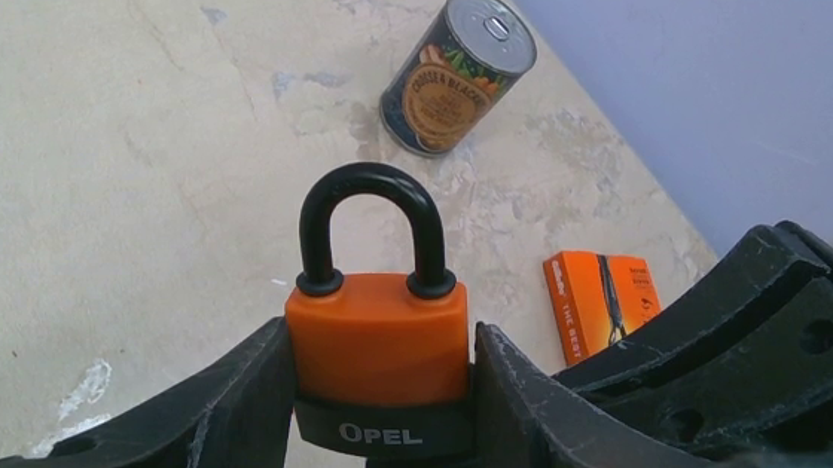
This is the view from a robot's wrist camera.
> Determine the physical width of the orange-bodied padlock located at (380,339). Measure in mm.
About 41 mm
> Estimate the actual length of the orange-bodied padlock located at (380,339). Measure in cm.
About 6.8 cm
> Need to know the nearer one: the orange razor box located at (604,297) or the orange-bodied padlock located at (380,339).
The orange-bodied padlock
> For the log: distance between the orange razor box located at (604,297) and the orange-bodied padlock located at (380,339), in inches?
About 14.6 in
